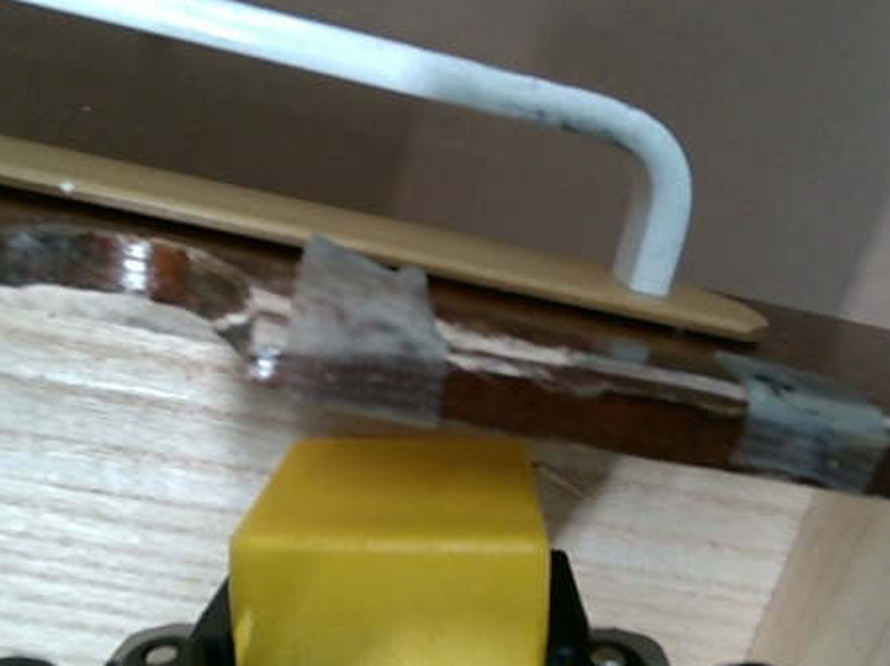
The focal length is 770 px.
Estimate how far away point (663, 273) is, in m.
0.133
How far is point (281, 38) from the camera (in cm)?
11.6
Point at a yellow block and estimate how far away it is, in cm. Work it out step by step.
Position in the image: (390, 556)
Opposite edges: (234, 611), (546, 611)
Span in pixels = 546 - 234 = 312 px
Physical span: about 4.9 cm
Distance from the camera = focal length * physical span / span in pixels = 770 * 4.9 / 312 = 12.1 cm
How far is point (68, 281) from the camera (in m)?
0.101
